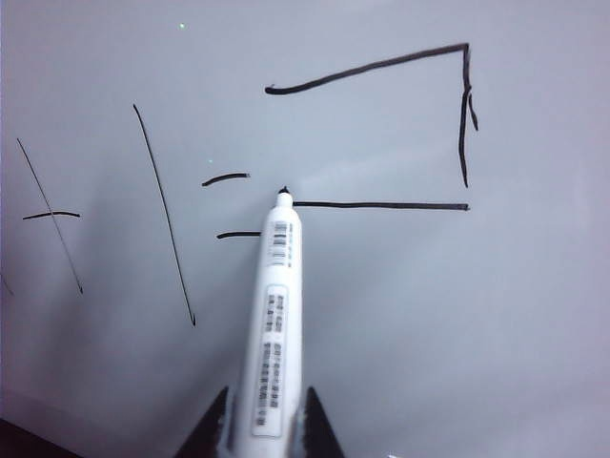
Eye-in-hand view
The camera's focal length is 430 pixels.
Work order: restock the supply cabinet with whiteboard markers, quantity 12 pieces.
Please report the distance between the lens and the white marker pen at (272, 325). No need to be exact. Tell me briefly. About 11 cm from the camera.
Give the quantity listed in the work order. 12 pieces
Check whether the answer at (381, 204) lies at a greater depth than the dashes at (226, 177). no
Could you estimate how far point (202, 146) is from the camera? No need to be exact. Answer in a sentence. The depth is 19 cm.
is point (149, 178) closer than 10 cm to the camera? no
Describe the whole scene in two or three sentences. A dark gripper at the bottom edge holds a white marker with printed labels against a pale writing surface. Black strokes on the surface include a plus-like cross, a long slanted line, two short dashes and a larger angular figure on the right.
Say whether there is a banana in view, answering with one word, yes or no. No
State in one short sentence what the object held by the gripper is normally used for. It is used for writing or drawing on a surface.
